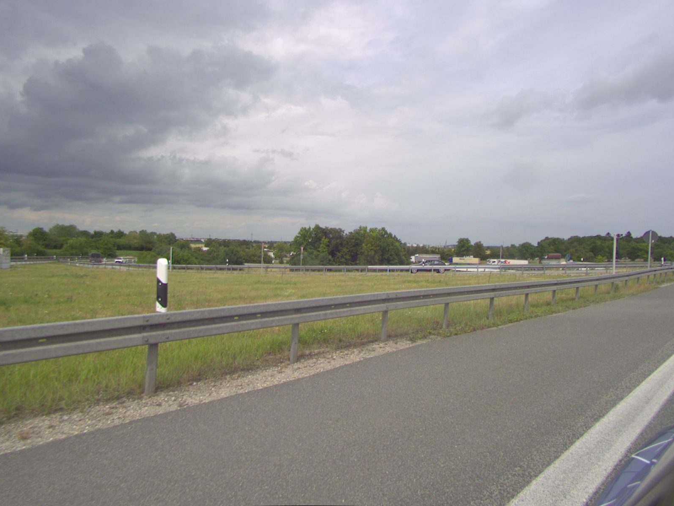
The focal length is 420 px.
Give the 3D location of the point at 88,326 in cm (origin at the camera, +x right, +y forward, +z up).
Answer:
(-499, 809, -142)

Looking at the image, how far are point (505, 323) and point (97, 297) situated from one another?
1183cm

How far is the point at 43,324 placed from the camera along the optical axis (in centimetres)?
816

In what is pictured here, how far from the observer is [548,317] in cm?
998

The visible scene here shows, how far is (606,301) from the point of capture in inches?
543

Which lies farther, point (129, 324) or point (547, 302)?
point (547, 302)

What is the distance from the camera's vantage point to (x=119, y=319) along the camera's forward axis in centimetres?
912

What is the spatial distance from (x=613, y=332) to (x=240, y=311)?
26.5 ft

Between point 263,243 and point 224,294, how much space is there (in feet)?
86.1

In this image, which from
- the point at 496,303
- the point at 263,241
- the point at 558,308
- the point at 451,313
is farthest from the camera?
the point at 263,241

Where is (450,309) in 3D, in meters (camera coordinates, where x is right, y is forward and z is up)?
(2.71, 10.30, -1.31)

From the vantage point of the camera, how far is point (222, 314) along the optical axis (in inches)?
385

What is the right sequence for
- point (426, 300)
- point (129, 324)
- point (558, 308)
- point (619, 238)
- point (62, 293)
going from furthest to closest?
point (619, 238), point (62, 293), point (558, 308), point (129, 324), point (426, 300)

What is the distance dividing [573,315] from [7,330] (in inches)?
483

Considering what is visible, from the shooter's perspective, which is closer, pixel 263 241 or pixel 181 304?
pixel 181 304

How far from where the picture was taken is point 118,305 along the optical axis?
11001 mm

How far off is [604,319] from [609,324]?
0.79 m

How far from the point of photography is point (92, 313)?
9691 millimetres

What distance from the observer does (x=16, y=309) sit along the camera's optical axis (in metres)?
9.95

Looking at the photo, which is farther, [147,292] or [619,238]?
[619,238]

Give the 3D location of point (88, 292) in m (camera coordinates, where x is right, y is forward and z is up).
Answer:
(-8.52, 13.77, -1.29)

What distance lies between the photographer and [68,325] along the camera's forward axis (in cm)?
826

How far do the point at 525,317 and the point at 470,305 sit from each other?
4.20ft
